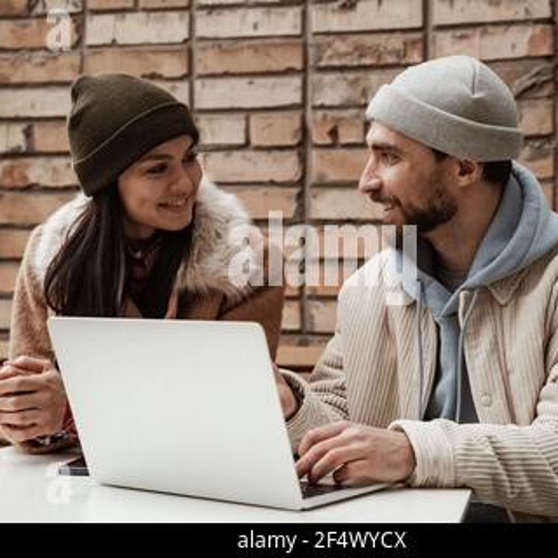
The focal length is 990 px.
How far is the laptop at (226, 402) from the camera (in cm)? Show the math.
Edges: (92, 477), (385, 486)
True size ≈ 31.4 cm
Size in pixels = √((385 − 92)² + (486 − 477)²) = 293 px
Distance from the camera = focal length × true size / size in pixels = 990 × 31.4 / 293 = 106.1 cm
